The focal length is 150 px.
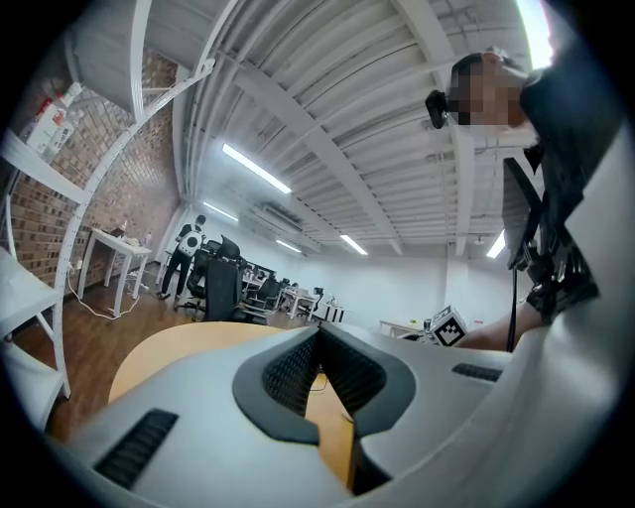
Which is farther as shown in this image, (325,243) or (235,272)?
(325,243)

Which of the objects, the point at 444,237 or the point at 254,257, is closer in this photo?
the point at 444,237

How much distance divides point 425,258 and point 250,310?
12.982 ft

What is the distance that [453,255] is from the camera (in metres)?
2.82

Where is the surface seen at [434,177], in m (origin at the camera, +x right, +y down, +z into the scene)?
(1.640, -1.104, 1.687)

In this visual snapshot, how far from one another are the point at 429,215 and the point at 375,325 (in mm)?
2906

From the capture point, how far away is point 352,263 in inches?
178.17

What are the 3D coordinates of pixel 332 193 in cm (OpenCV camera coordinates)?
(26.6, -116.6, 276.1)

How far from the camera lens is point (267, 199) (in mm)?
3516

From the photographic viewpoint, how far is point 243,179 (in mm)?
2872

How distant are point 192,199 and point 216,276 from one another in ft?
13.40

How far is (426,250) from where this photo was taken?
3.40 m

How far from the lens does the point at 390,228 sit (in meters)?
3.11

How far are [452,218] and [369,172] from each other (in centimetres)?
190.0

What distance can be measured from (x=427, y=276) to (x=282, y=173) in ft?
13.05

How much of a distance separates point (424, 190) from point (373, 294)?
2833 mm

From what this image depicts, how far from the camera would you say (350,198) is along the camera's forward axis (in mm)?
2751

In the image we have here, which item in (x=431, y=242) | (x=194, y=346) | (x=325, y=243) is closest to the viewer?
(x=194, y=346)

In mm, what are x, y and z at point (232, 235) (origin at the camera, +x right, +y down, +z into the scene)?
(-2624, -567, 4163)

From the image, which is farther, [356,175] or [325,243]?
[325,243]

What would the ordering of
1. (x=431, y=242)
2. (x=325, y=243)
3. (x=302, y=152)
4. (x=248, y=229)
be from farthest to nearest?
1. (x=325, y=243)
2. (x=248, y=229)
3. (x=431, y=242)
4. (x=302, y=152)

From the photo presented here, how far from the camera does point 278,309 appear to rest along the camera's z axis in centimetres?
459.1

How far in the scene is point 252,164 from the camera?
5.565 ft
